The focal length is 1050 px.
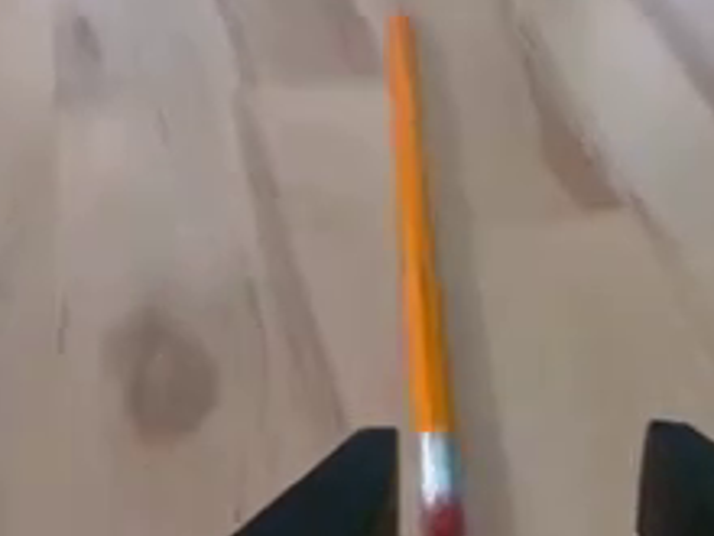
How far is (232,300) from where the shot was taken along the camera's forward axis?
22.3 cm

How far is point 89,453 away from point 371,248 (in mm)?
79

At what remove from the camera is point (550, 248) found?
241 millimetres

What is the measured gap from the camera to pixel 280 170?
0.849 ft

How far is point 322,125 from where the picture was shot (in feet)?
0.90

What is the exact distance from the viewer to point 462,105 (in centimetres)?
28.5

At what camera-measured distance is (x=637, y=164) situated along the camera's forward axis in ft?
0.88

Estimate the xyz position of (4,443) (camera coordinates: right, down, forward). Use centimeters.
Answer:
(-6.2, 3.1, 19.2)

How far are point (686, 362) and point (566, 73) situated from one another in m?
0.12

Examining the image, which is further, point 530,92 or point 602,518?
point 530,92

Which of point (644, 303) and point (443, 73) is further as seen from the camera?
point (443, 73)

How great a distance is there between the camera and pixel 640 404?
204 mm

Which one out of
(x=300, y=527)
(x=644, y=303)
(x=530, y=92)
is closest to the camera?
(x=300, y=527)

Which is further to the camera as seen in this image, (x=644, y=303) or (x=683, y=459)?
(x=644, y=303)

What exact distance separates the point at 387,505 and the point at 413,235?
0.15m

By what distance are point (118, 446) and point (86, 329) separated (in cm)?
3.2

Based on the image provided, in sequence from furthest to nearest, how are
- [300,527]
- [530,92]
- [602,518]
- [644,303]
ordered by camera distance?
[530,92] > [644,303] > [602,518] > [300,527]

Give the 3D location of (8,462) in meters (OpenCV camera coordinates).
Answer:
(-0.061, 0.034, 0.189)

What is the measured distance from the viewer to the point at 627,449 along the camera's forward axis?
195 mm

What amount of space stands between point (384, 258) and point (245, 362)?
43mm

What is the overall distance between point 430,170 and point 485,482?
0.316ft

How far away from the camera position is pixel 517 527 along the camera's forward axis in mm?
181

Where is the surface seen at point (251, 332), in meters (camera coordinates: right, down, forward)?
(-0.021, 0.013, 0.216)
